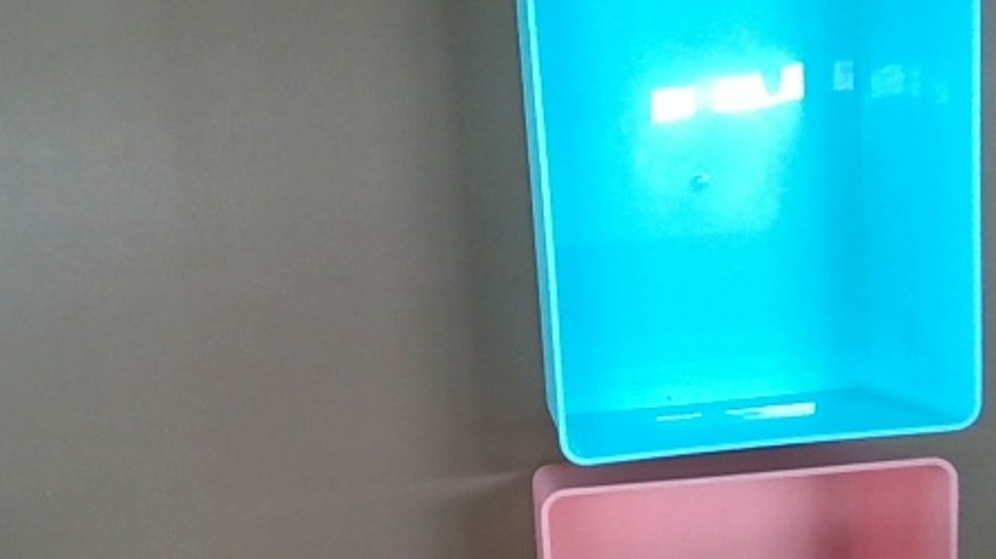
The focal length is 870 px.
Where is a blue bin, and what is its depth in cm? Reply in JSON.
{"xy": [752, 30], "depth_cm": 55.6}
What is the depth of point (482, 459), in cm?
59.8
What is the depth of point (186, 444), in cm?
60.4
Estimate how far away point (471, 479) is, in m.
0.60
